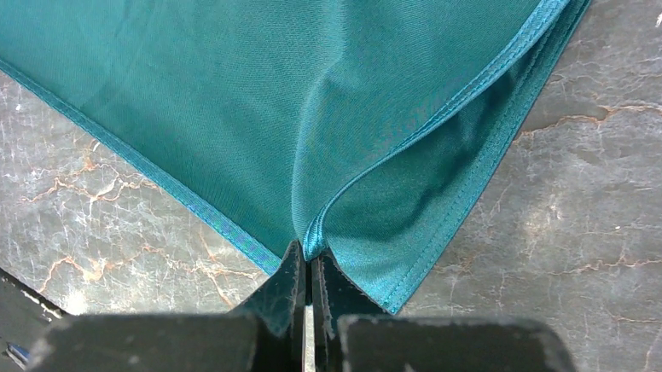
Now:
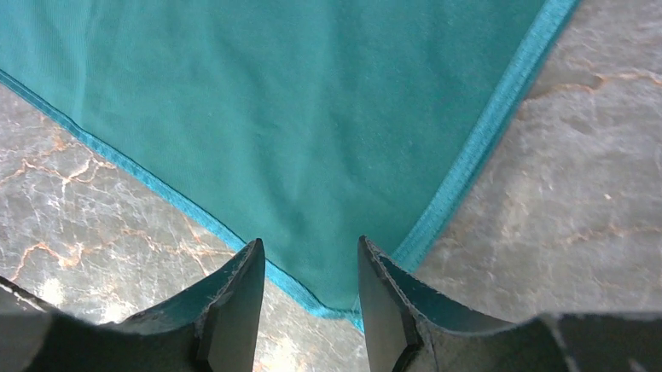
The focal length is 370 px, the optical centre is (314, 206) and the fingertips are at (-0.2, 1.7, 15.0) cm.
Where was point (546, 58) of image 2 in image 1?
[550, 89]
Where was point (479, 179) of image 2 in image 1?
[484, 206]
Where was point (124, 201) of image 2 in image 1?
[146, 220]
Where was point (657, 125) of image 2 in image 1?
out of view
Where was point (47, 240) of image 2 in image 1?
[73, 254]
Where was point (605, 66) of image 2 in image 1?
[611, 98]
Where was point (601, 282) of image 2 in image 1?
[613, 315]
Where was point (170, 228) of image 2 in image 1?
[187, 246]
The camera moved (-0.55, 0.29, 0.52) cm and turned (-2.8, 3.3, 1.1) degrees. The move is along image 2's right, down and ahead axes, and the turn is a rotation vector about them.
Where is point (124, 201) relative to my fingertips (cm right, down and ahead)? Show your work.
In image 1: (146, 220)
Lens distortion: small
With the camera's turn undone = (146, 220) rotated by (2.8, -3.3, -1.1) degrees = (120, 206)
Shift in y = 206 - 201 = 5 px, too small to triangulate
Estimated depth: about 24.8 cm
Right of the camera = (x - centre x) * depth / focal length = (124 - 314) * 24.8 / 370 = -12.7 cm
Down from the camera = (y - centre y) * depth / focal length = (201 - 206) * 24.8 / 370 = -0.3 cm
Offset = (right, down, depth) - fingertips = (-12.7, -0.3, 24.8) - (-0.2, 1.7, 15.0) = (-12.5, -2.0, 9.8) cm
Between the fingers? no
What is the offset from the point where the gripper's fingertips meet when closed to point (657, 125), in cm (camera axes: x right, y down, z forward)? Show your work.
In image 1: out of view, so can't triangulate
Estimated depth: about 13.4 cm
Right of the camera = (x - centre x) * depth / focal length = (657 - 314) * 13.4 / 370 = 12.4 cm
Down from the camera = (y - centre y) * depth / focal length = (125 - 206) * 13.4 / 370 = -2.9 cm
Offset = (right, down, depth) - fingertips = (12.4, -2.9, 13.4) - (-0.2, 1.7, 15.0) = (12.6, -4.6, -1.6) cm
Between the fingers? no
